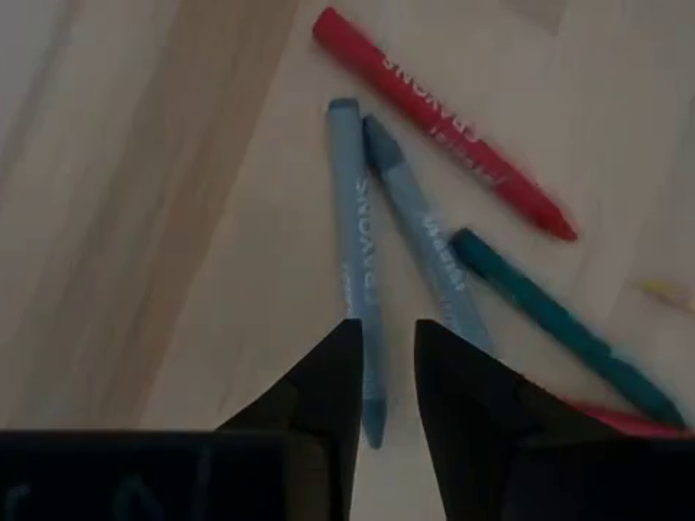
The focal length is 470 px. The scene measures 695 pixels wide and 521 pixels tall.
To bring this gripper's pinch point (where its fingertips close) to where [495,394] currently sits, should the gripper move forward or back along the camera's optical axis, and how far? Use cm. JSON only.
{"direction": "back", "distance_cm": 4.1}

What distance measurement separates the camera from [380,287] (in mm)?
120

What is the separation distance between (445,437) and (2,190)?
0.360 feet

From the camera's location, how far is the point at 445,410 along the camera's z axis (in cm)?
8.3

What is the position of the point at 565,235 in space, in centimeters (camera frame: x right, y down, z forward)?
(5.8, -0.7, 12.4)

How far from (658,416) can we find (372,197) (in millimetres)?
102

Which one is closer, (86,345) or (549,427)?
(549,427)

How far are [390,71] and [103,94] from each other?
68mm

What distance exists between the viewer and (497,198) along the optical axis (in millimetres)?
123

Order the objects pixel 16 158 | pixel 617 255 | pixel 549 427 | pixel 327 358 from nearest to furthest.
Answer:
pixel 549 427, pixel 327 358, pixel 16 158, pixel 617 255

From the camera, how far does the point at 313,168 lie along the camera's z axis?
0.116 metres

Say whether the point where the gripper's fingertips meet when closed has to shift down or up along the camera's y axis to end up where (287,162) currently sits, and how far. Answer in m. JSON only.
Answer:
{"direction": "up", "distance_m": 0.044}

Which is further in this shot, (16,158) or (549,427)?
(16,158)

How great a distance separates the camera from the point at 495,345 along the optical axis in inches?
4.92

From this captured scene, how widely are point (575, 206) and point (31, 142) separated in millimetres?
136

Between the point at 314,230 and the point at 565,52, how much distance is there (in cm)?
8.3

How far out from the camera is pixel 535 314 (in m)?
0.123

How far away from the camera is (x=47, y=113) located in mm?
107

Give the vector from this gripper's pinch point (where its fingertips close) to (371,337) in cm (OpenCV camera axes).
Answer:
(-0.5, -0.1, 0.9)

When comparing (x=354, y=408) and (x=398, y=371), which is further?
(x=398, y=371)

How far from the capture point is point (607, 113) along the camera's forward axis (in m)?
0.127

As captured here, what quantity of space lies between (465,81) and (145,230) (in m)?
0.088

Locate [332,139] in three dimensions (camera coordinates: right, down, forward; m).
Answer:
(-0.004, -0.030, 0.116)

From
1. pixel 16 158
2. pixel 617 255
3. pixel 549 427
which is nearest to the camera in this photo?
pixel 549 427

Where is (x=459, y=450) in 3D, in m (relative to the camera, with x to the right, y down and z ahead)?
(0.018, 0.031, 0.076)

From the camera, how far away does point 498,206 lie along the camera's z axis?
12.4cm

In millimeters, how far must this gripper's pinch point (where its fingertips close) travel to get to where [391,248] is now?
26
